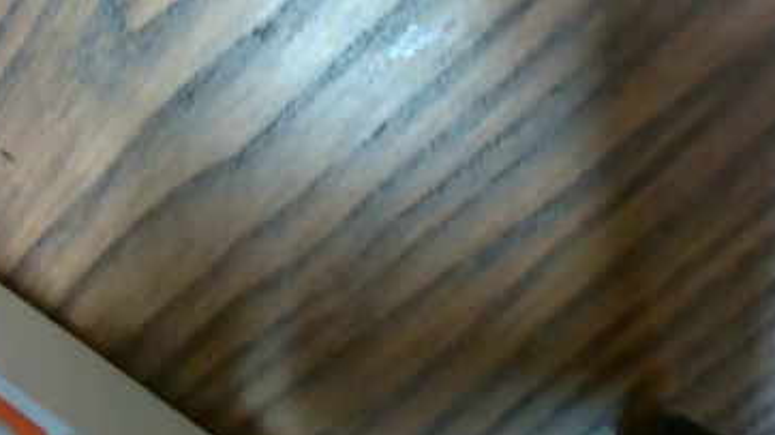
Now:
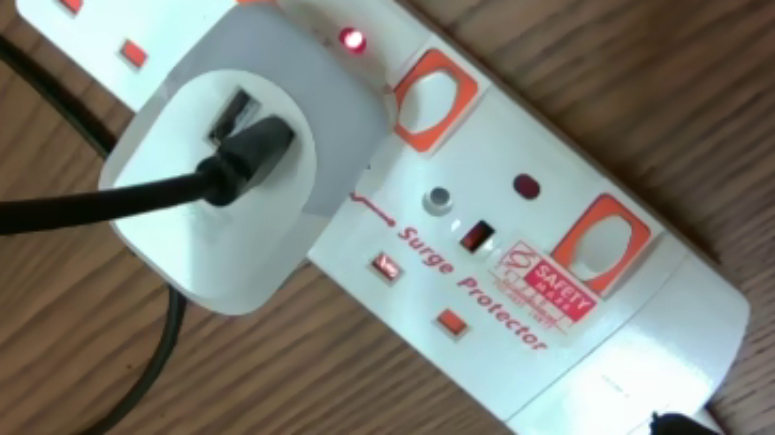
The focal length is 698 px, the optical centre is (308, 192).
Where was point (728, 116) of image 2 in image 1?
[488, 424]
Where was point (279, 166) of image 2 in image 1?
out of view
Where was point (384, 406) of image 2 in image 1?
out of view
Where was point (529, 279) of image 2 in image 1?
out of view
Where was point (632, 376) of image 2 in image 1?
out of view
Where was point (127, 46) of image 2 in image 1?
out of view
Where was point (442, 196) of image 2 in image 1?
out of view
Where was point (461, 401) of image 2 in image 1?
out of view
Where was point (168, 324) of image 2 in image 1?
out of view
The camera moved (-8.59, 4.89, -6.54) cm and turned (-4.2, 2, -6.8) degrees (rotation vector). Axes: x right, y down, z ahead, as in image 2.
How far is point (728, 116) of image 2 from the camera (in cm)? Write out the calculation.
Match in image 1: (488, 424)
Lens distortion: small
Without the rotation = (488, 424) rotated by (4.2, -2, 6.8) degrees = (434, 385)
Parallax in x = 434 - 728 = -294 px
Pixels from centre = 434 - 308 = 126 px
Depth = (focal length * move right - pixels from centre * move ahead) / parallax = (698 * (-8.59) - 126 * (-6.54)) / (-294) = (-5995.82 - (-824.04)) / (-294) = -5171.78 / (-294) = 17.6 cm
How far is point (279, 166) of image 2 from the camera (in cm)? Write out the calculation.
Match in image 1: out of view, so can't triangulate
Depth by eye ≈ 14.3 cm
